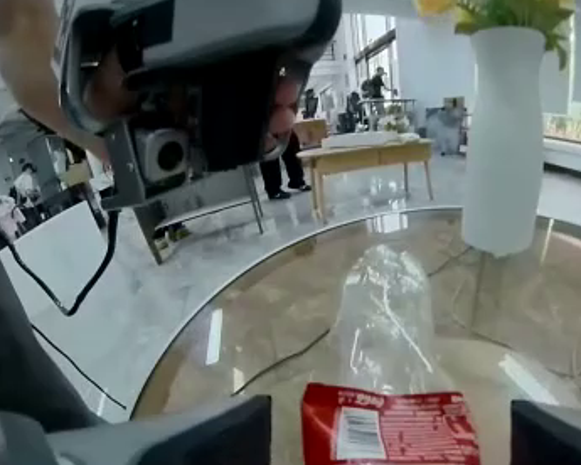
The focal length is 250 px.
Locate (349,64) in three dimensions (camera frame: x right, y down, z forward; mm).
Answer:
(1127, -4049, 5592)

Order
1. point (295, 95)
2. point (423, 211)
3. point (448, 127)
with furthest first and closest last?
point (448, 127), point (423, 211), point (295, 95)

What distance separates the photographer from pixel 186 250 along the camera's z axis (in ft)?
6.365

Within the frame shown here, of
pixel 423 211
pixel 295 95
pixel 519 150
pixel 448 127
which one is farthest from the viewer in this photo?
pixel 448 127

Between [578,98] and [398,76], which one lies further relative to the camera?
[398,76]

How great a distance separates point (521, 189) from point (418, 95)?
5792mm

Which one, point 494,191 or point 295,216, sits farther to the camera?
point 295,216

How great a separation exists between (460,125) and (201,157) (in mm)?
4756

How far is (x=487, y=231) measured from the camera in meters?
0.216

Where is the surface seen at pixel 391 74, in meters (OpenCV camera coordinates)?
(1.954, -3.579, 4.977)

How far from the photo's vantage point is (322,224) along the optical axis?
1.780 m

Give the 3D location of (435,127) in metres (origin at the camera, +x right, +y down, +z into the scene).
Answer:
(2.371, -1.954, 3.843)

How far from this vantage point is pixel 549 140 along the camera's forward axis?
2.199m

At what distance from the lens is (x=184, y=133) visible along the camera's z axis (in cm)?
16.4

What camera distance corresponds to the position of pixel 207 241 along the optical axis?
1982 mm

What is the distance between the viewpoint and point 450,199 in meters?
1.757

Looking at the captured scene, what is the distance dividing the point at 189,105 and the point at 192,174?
0.163 feet

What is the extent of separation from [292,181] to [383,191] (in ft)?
3.313

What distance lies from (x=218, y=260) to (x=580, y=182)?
3742 millimetres

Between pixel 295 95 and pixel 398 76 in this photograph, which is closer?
pixel 295 95

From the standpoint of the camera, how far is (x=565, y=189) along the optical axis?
157.4 cm

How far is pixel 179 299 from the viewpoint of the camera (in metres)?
1.313

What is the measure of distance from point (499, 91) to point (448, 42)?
5178 millimetres
